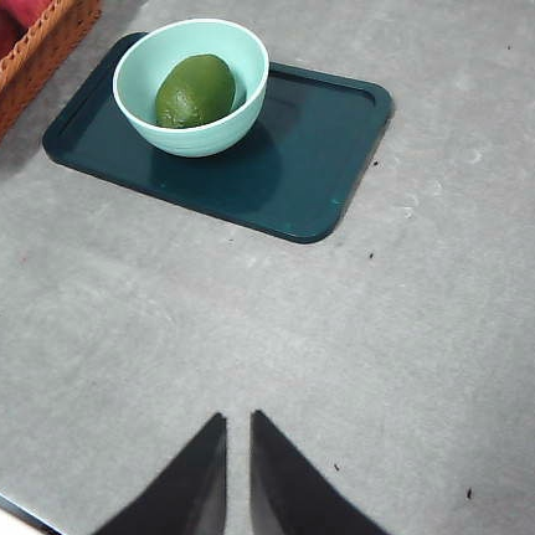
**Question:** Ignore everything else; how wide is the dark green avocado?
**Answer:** 58 millimetres

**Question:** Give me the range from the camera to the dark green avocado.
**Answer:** 410 millimetres

